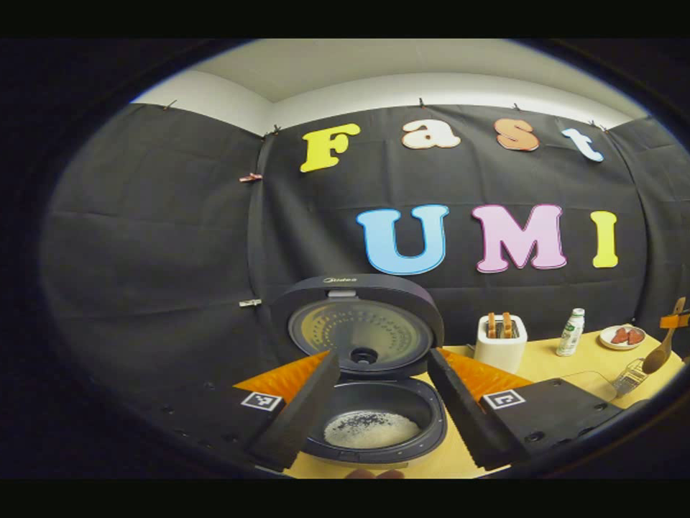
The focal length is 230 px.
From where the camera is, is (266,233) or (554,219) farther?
(266,233)

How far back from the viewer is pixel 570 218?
0.504 m

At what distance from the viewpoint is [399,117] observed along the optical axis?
2.491 ft

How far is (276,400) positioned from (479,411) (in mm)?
82

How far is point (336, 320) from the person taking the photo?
0.311 metres

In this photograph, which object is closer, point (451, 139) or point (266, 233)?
point (451, 139)

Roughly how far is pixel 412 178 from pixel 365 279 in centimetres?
64.0

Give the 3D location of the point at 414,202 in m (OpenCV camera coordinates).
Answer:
(0.238, -0.227, 0.755)

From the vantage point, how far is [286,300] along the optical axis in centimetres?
28.5

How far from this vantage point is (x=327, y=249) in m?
0.893

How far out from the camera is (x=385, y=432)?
288mm

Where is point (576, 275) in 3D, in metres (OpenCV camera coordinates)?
(0.821, 0.066, 0.506)

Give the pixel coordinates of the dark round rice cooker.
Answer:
[370, 424]

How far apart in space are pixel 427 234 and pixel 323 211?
1.347 ft

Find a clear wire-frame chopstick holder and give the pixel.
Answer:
[629, 376]

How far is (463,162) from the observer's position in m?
0.679

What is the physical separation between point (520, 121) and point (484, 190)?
16.63 inches

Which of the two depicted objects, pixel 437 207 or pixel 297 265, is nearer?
pixel 437 207

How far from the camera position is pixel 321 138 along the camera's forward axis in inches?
35.32
